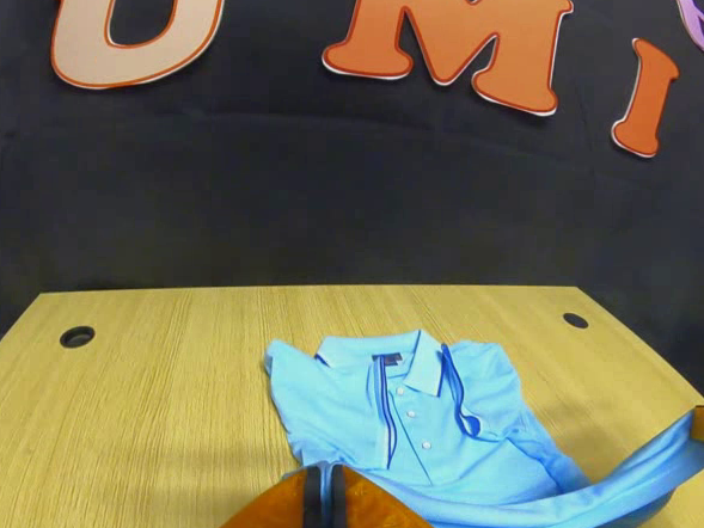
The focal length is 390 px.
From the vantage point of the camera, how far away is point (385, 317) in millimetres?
569

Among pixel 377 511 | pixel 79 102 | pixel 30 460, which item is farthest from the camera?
pixel 79 102

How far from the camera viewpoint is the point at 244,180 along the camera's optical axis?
0.517 metres

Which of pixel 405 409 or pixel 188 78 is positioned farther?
pixel 188 78

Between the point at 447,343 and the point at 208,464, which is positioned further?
the point at 447,343

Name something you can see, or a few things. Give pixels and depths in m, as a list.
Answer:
- bench (99, 446): 0.276 m

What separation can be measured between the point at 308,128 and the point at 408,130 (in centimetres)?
13.9

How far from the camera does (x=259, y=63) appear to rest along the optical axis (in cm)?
43.7

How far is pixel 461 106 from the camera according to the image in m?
0.502

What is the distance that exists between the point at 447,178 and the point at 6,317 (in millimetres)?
826

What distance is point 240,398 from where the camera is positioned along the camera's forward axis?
376mm

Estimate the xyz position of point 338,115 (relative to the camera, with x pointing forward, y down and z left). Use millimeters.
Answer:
(493, -235, 14)

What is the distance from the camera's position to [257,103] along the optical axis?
0.465 m

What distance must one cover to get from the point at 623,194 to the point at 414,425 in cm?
66.3

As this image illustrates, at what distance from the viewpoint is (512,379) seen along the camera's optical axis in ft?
1.405

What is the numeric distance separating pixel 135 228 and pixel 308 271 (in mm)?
287

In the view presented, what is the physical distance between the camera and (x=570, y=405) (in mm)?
404

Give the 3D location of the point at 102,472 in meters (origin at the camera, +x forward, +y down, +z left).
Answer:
(0.248, 0.211, 0.233)
